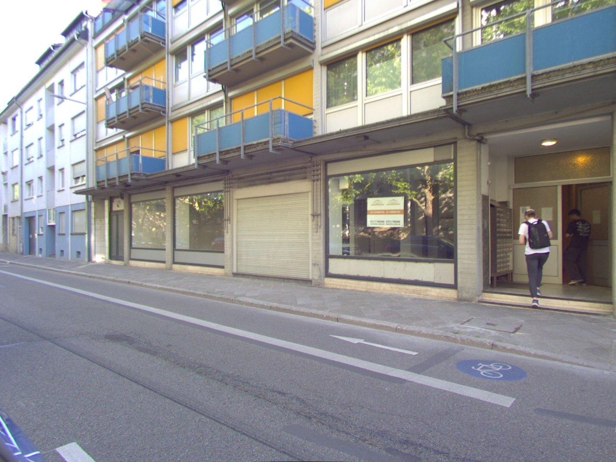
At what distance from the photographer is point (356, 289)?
9.77 m

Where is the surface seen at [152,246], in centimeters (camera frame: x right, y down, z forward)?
(-780, 76, 1919)

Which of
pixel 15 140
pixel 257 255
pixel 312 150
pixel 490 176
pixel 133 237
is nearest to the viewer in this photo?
pixel 490 176

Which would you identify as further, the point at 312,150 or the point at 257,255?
the point at 257,255

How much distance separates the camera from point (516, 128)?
24.5ft

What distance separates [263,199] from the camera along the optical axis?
39.8 ft

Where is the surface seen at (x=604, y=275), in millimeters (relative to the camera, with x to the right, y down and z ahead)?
(6643, 976, 8669)

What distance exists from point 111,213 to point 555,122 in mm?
19414

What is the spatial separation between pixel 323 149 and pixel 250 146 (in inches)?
78.6

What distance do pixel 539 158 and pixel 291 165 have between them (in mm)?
6328

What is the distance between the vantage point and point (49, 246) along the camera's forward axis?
2723 centimetres

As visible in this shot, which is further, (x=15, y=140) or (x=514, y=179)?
(x=15, y=140)

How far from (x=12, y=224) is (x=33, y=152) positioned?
8.72 m

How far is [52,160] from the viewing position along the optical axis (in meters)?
26.3

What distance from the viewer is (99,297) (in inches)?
401

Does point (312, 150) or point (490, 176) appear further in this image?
point (312, 150)

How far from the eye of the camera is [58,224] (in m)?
25.1

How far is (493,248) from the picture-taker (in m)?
8.23

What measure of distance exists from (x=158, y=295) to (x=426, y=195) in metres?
10.3

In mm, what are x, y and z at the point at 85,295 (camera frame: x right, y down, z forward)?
(-6098, 1724, 10490)

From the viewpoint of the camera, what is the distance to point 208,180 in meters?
14.1

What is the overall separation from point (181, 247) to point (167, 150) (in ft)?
12.8

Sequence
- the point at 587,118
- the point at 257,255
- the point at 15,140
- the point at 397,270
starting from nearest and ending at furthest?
the point at 587,118 → the point at 397,270 → the point at 257,255 → the point at 15,140
